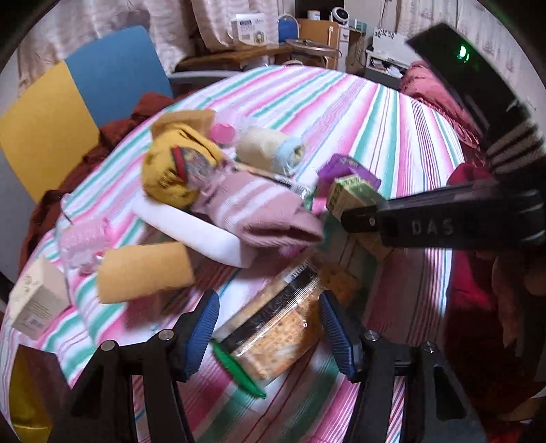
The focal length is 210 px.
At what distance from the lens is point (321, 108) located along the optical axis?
12.81 inches

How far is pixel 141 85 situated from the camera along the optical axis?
0.57 m

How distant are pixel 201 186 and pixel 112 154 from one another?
288 mm

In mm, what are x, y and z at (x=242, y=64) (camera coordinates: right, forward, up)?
(-115, 693, 773)

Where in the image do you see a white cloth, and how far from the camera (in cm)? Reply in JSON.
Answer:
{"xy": [191, 232], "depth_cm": 12.1}

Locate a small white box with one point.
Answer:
(34, 300)

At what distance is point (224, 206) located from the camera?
0.447ft

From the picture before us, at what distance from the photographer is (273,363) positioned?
108mm

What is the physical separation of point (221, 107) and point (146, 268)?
14.24 inches

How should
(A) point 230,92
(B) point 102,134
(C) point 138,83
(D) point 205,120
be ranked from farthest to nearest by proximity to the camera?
(C) point 138,83
(B) point 102,134
(A) point 230,92
(D) point 205,120

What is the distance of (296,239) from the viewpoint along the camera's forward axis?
4.73 inches

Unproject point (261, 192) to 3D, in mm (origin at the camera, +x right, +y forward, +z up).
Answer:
(-5, 135, 30)

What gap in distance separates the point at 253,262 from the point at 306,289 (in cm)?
5.3

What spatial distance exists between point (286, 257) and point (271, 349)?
76 mm

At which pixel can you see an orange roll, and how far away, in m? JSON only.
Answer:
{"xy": [147, 272], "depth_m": 0.095}

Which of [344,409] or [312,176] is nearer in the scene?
[344,409]

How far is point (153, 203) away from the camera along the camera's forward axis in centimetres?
13.3

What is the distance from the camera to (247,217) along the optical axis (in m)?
0.12

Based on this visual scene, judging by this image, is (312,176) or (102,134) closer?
(312,176)

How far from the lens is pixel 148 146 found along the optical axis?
0.924 feet
